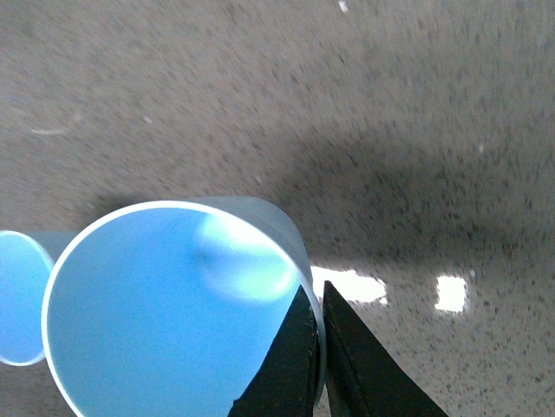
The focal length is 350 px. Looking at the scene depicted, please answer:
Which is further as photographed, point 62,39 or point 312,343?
point 62,39

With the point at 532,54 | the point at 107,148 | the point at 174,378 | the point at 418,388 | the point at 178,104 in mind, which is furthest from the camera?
the point at 107,148

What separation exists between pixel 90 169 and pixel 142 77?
9.7cm

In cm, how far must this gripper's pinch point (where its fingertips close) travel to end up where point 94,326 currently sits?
6.7

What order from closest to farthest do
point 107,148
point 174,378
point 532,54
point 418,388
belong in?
point 418,388 < point 174,378 < point 532,54 < point 107,148

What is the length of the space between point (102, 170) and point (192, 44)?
0.447ft

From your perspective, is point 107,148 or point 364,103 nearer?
point 364,103

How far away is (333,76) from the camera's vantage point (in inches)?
9.37

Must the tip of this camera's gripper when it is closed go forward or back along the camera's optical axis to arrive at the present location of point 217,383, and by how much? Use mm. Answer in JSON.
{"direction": "forward", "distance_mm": 28}

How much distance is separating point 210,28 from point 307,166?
138 millimetres

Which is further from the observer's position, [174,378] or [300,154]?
[300,154]

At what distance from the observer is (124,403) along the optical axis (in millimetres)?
102

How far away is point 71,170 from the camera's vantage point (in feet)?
1.062

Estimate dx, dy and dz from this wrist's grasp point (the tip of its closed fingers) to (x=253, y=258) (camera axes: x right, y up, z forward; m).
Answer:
(-0.020, -0.001, 0.075)

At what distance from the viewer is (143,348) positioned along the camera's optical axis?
0.405 ft

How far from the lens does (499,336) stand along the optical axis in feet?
0.671

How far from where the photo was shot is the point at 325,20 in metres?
0.240

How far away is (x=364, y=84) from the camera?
231mm

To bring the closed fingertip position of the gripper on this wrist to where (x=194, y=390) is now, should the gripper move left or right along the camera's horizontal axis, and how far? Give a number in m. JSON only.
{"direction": "left", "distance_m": 0.037}

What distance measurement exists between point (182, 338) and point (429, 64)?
0.697 feet

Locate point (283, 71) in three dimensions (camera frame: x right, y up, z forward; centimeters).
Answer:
(0.4, 10.3, 25.1)

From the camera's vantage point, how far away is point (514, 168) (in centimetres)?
20.1

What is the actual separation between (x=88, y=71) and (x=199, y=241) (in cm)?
23.8

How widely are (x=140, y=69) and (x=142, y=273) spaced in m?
0.225

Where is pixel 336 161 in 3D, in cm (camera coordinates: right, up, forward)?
(4.0, 3.5, 23.8)

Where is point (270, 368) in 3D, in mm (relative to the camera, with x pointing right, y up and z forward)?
(-1, -30, 67)

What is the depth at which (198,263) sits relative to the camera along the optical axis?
175 millimetres
